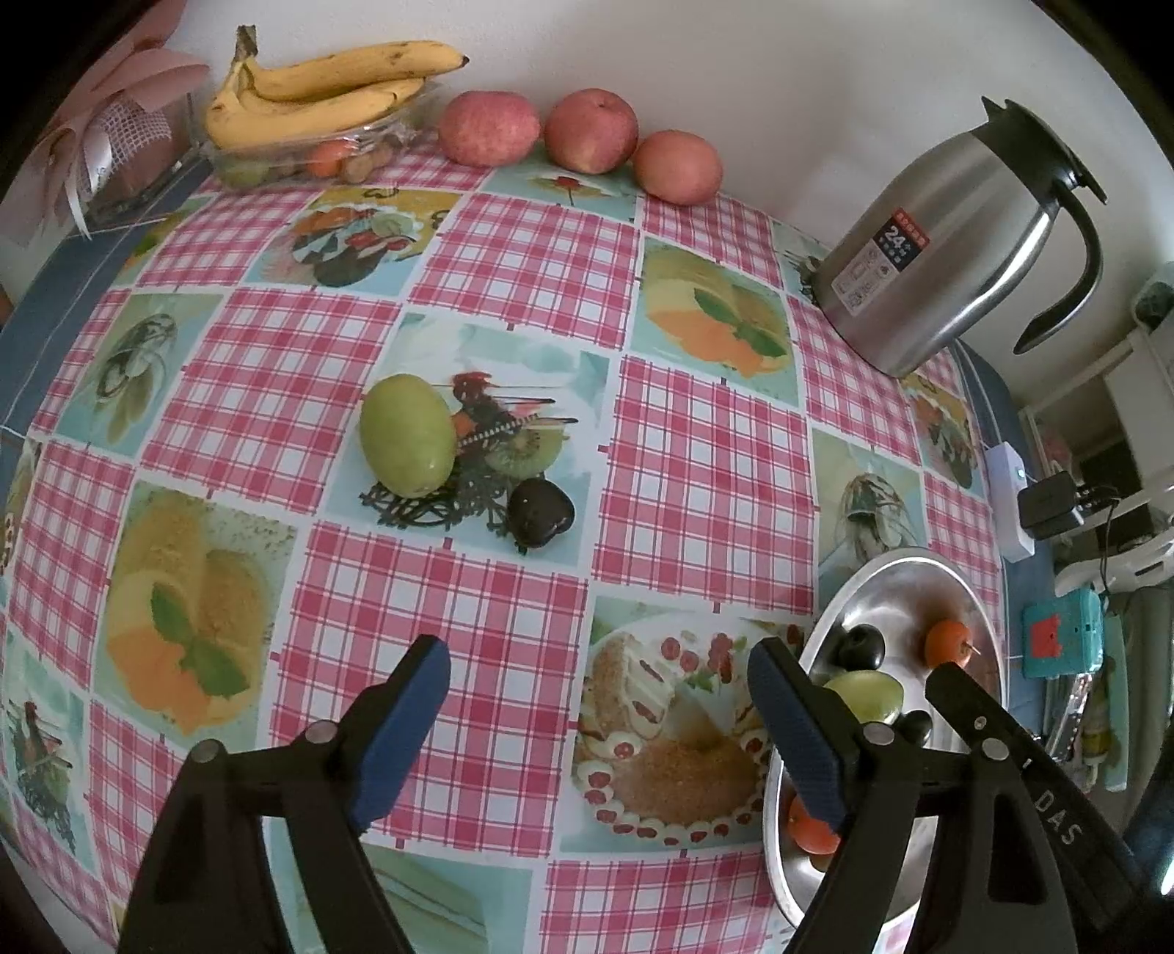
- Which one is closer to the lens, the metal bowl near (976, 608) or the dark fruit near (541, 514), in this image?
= dark fruit
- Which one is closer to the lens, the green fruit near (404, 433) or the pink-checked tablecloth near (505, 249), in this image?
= green fruit
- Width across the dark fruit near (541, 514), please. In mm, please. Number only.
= 27
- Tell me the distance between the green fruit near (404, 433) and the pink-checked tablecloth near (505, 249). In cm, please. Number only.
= 15.2
